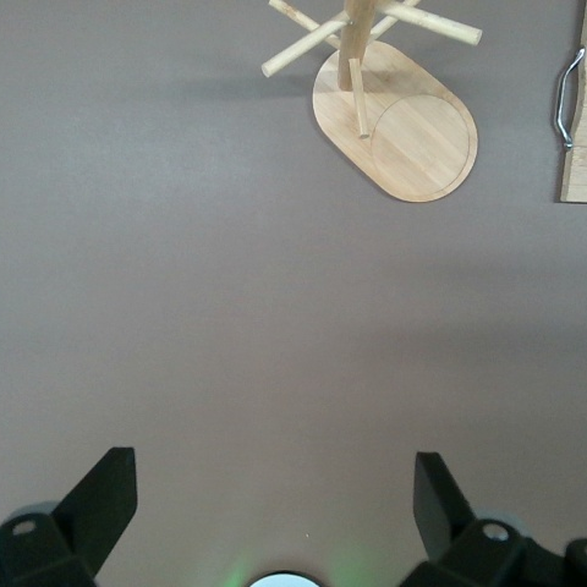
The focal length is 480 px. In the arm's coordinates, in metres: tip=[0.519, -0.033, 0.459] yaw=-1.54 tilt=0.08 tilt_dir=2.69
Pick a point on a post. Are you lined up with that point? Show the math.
Post: pixel (355, 31)
Where the gripper would land: (310, 290)
Gap right in the image ≈ 0.044 m
Gap up in the image ≈ 0.238 m
Image right, in the arm's axes = (cos(yaw), sin(yaw)) = (cos(-1.54), sin(-1.54)) = (0.031, -1.000)
Image up, in the arm's axes = (-sin(yaw), cos(yaw)) = (1.000, 0.031)
Move = gap right × image right + gap up × image up = 0.044 × (0.031, -1.000) + 0.238 × (1.000, 0.031) = (0.239, -0.037) m
Target = tip + move = (0.519, -0.033) + (0.239, -0.037) = (0.758, -0.070) m
Length of the move = √(0.239² + (-0.037)²) = 0.242 m
Lined up (within 0.02 m)? 0.242 ≥ 0.02, so no
